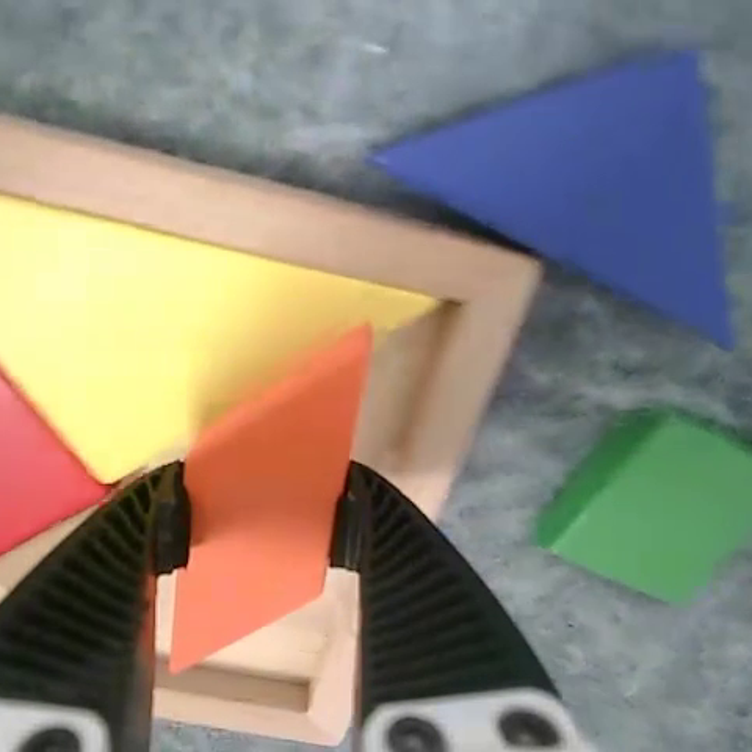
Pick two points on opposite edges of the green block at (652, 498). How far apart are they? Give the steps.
Real span: about 3.7 cm
Edges: (579, 462), (743, 544)
Apparent span = sqrt((743 - 579)^2 + (544 - 462)^2) = 183 px
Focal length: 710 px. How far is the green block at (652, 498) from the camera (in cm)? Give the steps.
Distance from the camera = focal length * real span / apparent span = 710 * 3.7 / 183 = 14.4 cm
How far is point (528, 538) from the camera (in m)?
0.154
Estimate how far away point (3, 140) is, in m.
0.112
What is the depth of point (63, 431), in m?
0.134
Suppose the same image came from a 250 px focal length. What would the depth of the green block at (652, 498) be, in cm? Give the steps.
Distance from the camera = focal length * real span / apparent span = 250 * 3.7 / 183 = 5.1 cm
